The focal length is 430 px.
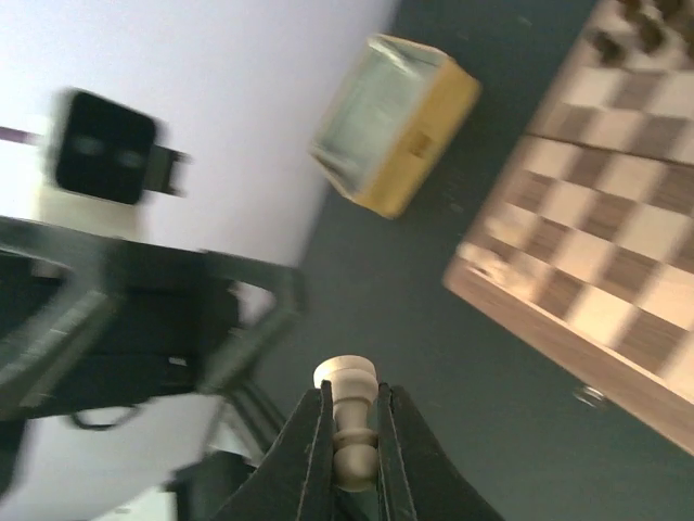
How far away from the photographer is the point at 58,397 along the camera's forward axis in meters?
0.149

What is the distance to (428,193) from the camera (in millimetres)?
464

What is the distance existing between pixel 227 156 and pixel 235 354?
52.9 cm

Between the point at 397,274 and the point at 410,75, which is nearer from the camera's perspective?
the point at 397,274

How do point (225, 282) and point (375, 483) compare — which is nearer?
point (375, 483)

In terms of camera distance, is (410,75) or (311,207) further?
(311,207)

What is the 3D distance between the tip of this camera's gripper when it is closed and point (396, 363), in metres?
0.342

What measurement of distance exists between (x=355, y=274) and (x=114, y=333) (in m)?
0.374

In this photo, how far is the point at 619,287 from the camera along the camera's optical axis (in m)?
0.262

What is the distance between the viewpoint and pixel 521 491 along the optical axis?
296 mm

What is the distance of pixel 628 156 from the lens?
281 millimetres

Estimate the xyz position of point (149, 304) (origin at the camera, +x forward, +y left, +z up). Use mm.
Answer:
(185, 85, -19)

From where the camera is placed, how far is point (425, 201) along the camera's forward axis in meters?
0.464

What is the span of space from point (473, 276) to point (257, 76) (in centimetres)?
47.8

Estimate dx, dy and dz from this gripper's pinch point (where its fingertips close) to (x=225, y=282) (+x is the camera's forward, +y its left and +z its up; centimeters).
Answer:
(9.8, 5.6, 2.4)

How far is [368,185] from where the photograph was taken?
1.527ft

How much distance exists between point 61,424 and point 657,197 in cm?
73.9

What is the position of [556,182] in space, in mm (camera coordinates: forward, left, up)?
(317, -161, 59)

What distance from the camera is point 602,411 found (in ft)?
0.888

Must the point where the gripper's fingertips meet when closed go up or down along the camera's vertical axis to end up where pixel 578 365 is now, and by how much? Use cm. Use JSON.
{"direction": "down", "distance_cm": 3.3}

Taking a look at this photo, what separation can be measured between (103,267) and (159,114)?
1.821 feet

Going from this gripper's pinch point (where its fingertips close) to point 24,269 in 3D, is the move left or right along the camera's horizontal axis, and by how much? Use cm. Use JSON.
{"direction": "left", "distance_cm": 10.8}

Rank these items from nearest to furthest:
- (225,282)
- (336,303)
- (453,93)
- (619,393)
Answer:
(225,282), (619,393), (453,93), (336,303)

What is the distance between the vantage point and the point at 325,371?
0.107 metres

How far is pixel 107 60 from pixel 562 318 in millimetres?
600

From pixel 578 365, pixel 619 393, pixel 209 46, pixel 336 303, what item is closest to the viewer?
pixel 619 393

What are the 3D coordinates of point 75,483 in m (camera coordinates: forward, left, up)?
(0.626, 0.399, -0.331)
